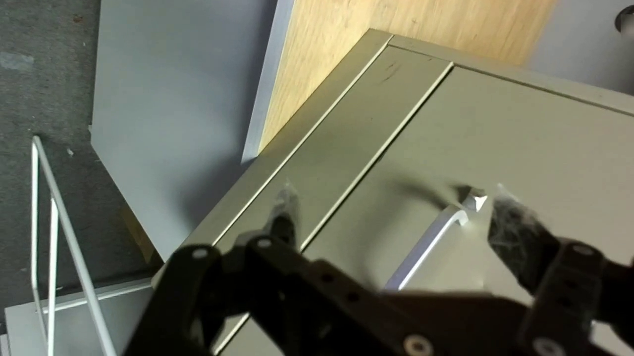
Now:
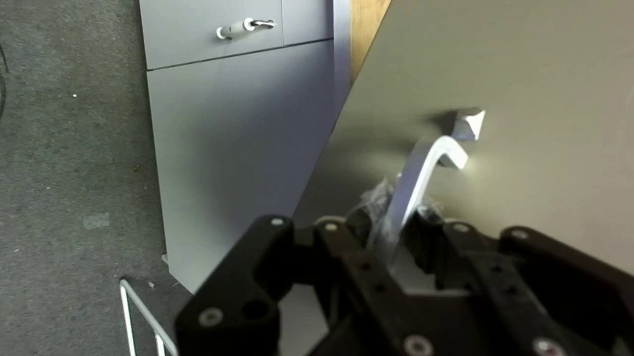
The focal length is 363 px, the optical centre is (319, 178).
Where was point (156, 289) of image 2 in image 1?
[75, 158]
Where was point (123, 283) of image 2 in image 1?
[35, 140]
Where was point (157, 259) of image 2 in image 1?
[83, 127]
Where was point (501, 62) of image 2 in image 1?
out of view
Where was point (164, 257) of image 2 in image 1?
[90, 127]
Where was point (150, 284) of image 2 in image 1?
[69, 151]
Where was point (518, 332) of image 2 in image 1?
on the gripper
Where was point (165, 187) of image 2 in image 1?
[103, 46]
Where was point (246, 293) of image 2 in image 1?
on the gripper
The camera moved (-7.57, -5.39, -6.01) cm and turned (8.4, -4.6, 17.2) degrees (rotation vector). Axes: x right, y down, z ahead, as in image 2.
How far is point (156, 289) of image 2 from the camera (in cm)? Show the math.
Match in image 1: (75, 158)
Lens distortion: small
Without the rotation = (75, 158) rotated by (-8.4, 4.6, -17.2) degrees = (124, 277)
Shift in x = 124 − 156 = -32 px
Pixels from centre = 124 − 319 = -195 px
Depth = (focal length × move right − pixels from centre × move ahead) ÷ shift = (363 × (-7.57) − (-195) × (-6.01)) ÷ (-32) = (-2747.91 − 1171.95) ÷ (-32) = -3919.86 ÷ (-32) = 122.5 cm
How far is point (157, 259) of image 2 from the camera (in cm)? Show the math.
Match in image 1: (83, 127)
Lens distortion: small
Without the rotation = (83, 127) rotated by (-8.4, 4.6, -17.2) degrees = (125, 245)
Shift in x = 125 − 157 = -32 px
Pixels from centre = 125 − 319 = -194 px
Depth = (focal length × move right − pixels from centre × move ahead) ÷ shift = (363 × (-7.57) − (-194) × (-6.01)) ÷ (-32) = (-2747.91 − 1165.94) ÷ (-32) = -3913.85 ÷ (-32) = 122.3 cm
